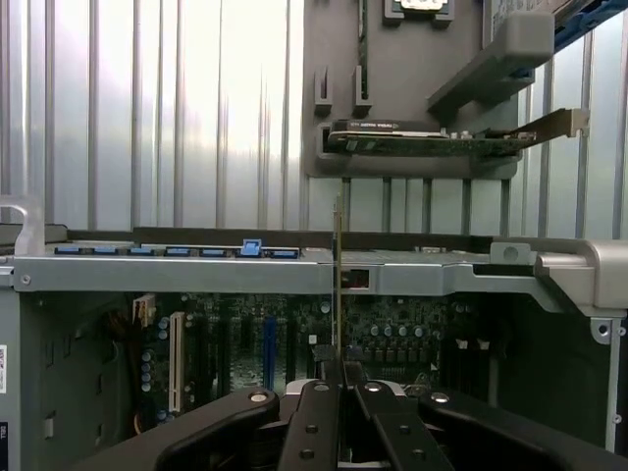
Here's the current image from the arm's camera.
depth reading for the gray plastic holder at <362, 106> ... 34.2 cm
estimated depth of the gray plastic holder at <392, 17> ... 35.0 cm
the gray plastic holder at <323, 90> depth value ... 34.5 cm
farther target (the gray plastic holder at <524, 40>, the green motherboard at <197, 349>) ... The green motherboard
